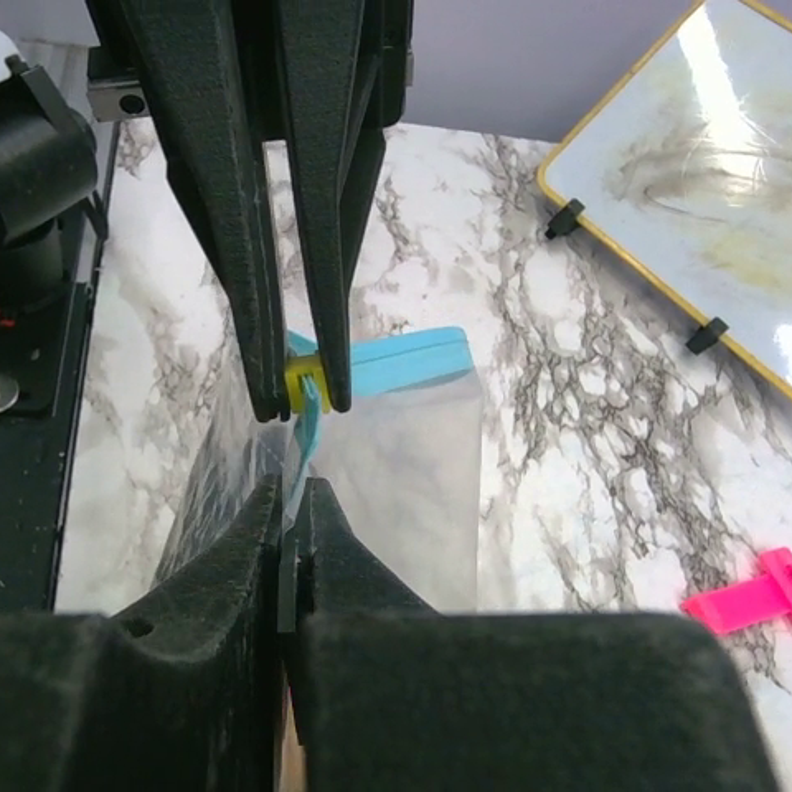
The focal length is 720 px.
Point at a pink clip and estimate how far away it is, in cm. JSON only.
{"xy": [791, 593], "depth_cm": 44.3}
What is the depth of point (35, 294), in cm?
44.7
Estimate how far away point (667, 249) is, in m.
0.563
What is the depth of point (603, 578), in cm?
43.8
